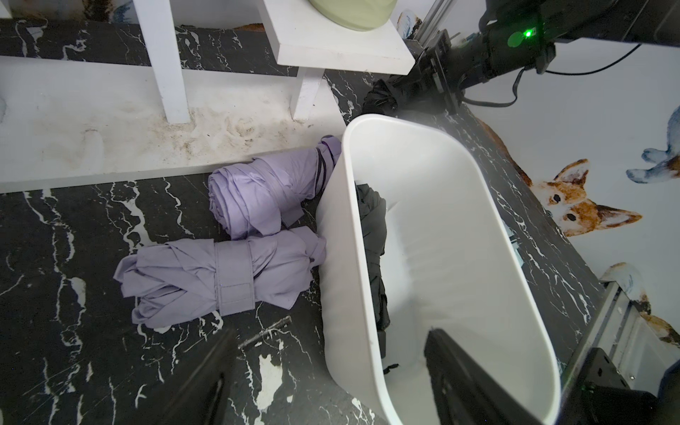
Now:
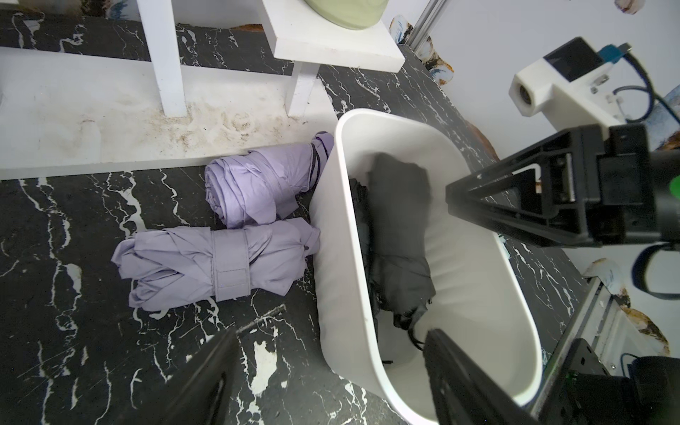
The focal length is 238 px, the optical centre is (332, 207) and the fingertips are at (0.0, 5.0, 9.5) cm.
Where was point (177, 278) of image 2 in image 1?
[180, 294]
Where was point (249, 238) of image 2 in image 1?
[253, 251]
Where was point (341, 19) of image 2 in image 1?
[348, 21]
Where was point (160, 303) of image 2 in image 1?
[164, 320]
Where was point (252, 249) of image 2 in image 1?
[256, 263]
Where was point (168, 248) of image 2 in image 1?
[171, 264]
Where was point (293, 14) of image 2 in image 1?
[297, 17]
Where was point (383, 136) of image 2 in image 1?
[392, 142]
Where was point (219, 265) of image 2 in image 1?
[222, 280]
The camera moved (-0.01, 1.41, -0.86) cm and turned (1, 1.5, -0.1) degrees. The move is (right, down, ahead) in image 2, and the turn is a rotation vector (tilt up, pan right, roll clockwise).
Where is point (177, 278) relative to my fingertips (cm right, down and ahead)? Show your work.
In image 1: (180, 294)
Lens distortion: small
With the camera's turn undone = (180, 294) rotated by (-1, -1.5, 0.1) degrees = (170, 300)
Disparity in y = 300 - 278 = 22 px
Pixels from centre = 300 - 207 = 93 px
Depth = (focal length * move down - pixels from centre * move ahead) / disparity = (238 * 1.41 - 93 * (-0.86)) / 22 = (335.58 - (-79.98)) / 22 = 415.56 / 22 = 18.9 cm
Right of the camera ~ -12.3 cm
Down from the camera ~ 5.3 cm
From the fingertips = (right, down, depth) - fingertips = (-12.3, 5.3, 18.9) - (0.0, 5.0, 9.5) = (-12.3, 0.3, 9.4) cm
Would the fingertips close on that exact spot? no
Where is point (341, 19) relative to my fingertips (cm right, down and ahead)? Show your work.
In image 1: (348, 21)
Lens distortion: small
With the camera's turn undone = (348, 21) rotated by (-1, -1.5, 0.1) degrees = (342, 28)
Disparity in y = 28 - 19 = 9 px, too small to triangulate
Estimated depth ~ 23.1 cm
Right of the camera ~ 0.9 cm
Down from the camera ~ -17.1 cm
From the fingertips = (right, down, depth) - fingertips = (0.9, -17.1, 23.1) - (0.0, 5.0, 9.5) = (0.9, -22.1, 13.6) cm
Would the fingertips close on that exact spot? no
